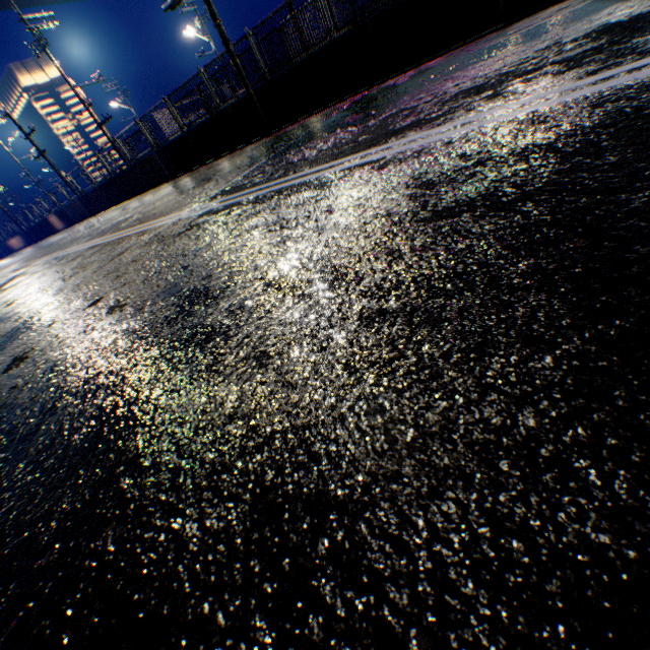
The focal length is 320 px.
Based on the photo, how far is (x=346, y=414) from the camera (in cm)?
82

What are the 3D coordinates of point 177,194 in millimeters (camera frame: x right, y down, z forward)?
(-3762, -3322, 8273)

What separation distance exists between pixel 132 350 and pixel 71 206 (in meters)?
28.1

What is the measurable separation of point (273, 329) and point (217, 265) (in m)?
1.16

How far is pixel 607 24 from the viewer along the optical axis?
3.05m

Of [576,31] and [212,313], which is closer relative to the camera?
[212,313]

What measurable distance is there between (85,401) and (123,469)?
0.65 m

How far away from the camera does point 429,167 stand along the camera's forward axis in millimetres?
2014

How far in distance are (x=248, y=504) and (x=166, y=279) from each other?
2.17m

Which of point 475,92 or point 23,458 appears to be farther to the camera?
point 475,92

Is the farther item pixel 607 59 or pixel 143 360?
pixel 607 59

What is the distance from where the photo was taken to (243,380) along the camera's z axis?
3.63ft

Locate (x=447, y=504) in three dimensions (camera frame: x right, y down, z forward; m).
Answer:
(0.22, 0.32, 0.58)

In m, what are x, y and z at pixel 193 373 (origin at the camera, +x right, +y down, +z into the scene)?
(-0.52, 0.19, 1.27)

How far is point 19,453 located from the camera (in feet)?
4.42

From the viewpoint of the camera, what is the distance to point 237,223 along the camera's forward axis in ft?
9.71

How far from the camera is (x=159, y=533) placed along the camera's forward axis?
2.54 feet

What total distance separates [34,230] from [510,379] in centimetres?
4067

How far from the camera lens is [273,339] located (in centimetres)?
122

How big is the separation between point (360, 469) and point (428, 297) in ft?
1.94

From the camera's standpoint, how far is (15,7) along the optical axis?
655 inches

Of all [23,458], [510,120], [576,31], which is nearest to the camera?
[23,458]

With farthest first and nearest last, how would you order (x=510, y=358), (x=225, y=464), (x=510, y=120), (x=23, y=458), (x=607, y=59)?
(x=607, y=59)
(x=510, y=120)
(x=23, y=458)
(x=225, y=464)
(x=510, y=358)
